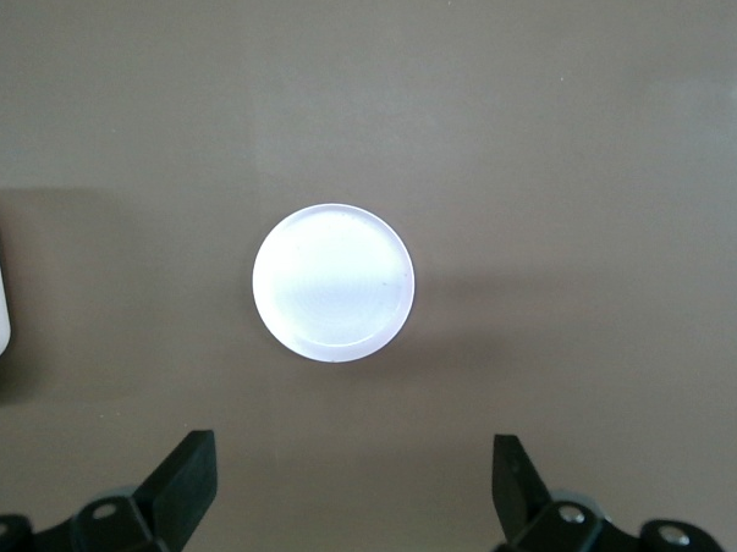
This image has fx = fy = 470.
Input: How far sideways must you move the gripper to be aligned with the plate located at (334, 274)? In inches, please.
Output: Roughly 2.0 in to the left for the plate located at (334, 274).
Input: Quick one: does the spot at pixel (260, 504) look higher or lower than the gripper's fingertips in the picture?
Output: The spot at pixel (260, 504) is lower in the picture.
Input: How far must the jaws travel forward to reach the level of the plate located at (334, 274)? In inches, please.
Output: Approx. 15.6 in.
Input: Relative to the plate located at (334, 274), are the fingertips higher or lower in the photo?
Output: The fingertips are lower in the photo.
